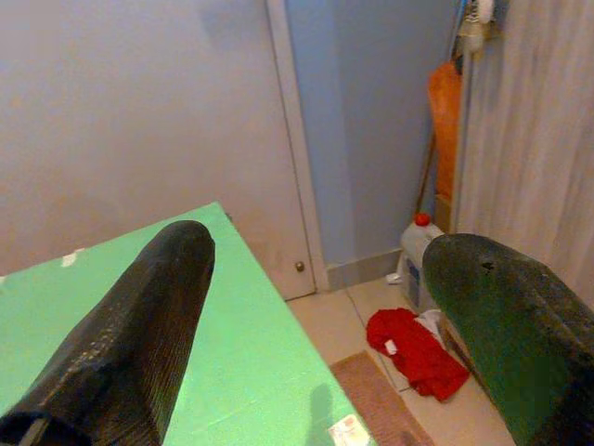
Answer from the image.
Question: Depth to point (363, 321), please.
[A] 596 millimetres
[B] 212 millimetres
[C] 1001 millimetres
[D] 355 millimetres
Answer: C

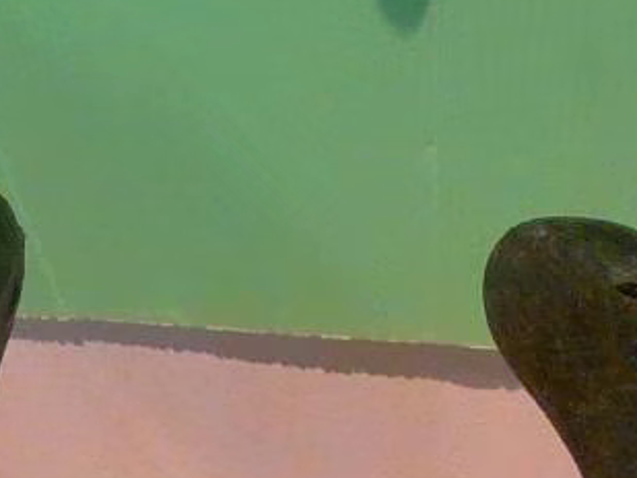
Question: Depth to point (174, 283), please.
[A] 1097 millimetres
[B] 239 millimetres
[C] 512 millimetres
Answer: B

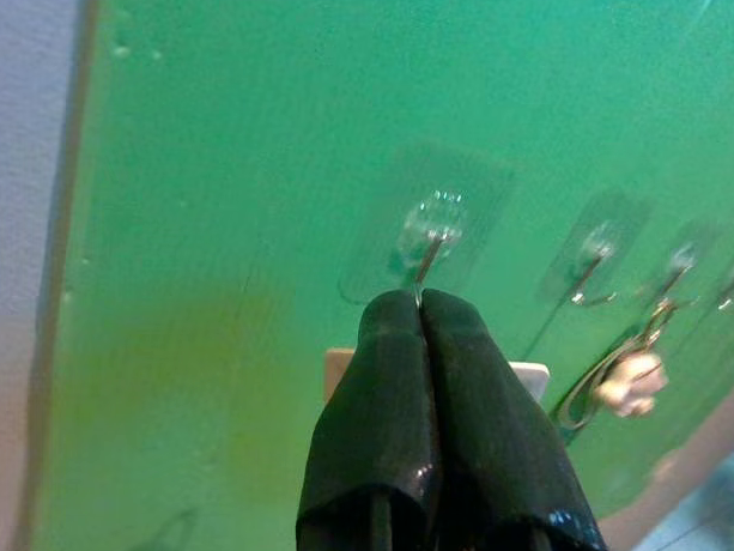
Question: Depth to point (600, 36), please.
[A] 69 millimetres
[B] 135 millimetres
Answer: B

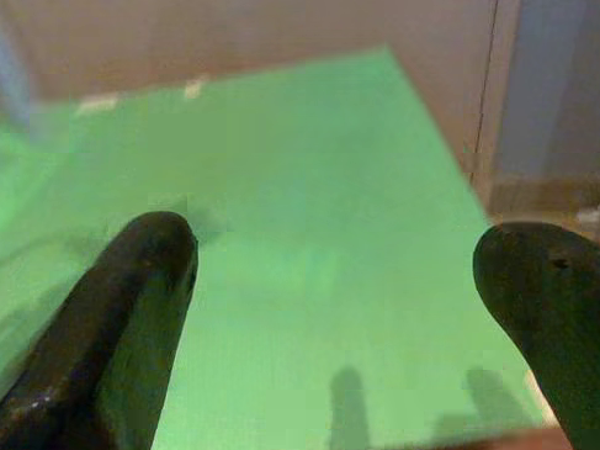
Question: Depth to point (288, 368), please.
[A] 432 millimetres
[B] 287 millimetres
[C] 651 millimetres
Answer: B

